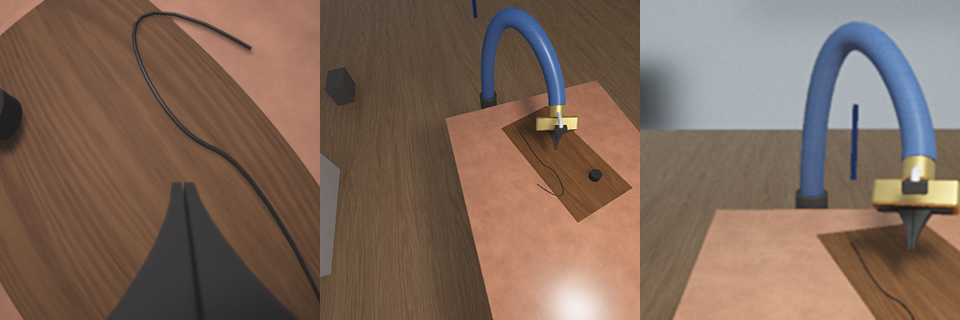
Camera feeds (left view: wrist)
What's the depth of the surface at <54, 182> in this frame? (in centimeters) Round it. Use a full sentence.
From the lens, the surface at <54, 182> is about 19 centimeters away.

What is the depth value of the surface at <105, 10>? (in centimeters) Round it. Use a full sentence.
The surface at <105, 10> is at a depth of 22 centimeters.

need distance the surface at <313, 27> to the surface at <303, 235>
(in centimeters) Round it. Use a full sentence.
The vector from the surface at <313, 27> to the surface at <303, 235> has a length of 20 centimeters.

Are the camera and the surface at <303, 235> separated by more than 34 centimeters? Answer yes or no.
no

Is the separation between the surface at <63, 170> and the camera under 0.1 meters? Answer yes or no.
no

